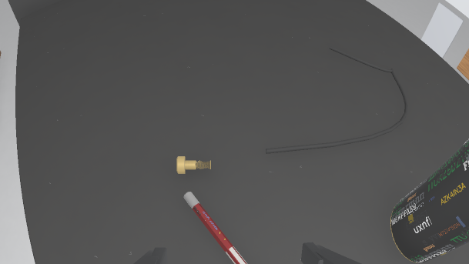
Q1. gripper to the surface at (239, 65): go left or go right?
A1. right

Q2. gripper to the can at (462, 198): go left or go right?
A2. right

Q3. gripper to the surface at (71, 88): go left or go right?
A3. left

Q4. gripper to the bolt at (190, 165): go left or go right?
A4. left

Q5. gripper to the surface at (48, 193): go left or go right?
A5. left

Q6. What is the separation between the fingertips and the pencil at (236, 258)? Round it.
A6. approx. 5 cm

